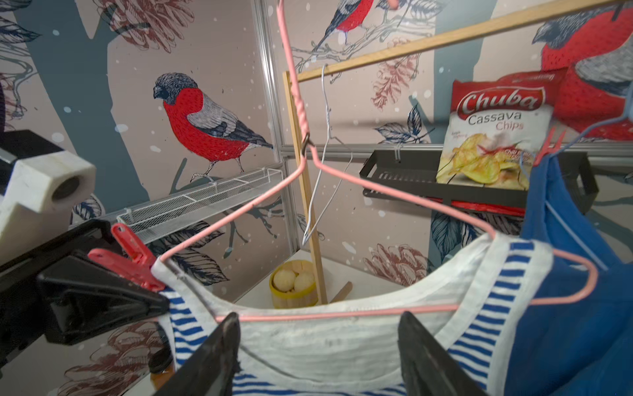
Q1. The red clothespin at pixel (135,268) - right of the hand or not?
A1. no

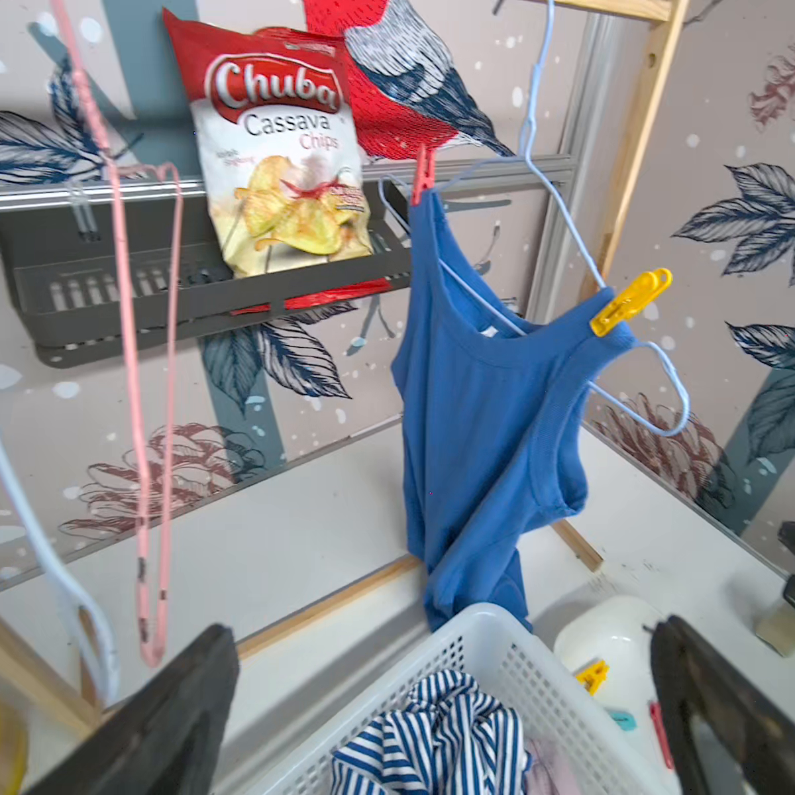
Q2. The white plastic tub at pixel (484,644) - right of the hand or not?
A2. yes

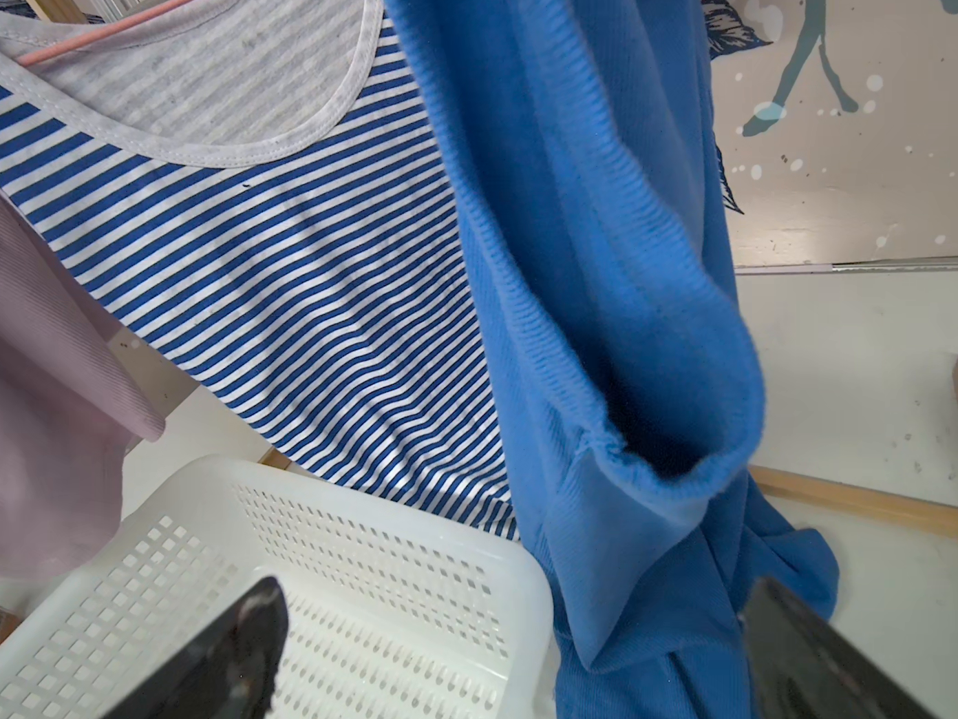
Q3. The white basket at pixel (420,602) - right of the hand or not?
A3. no

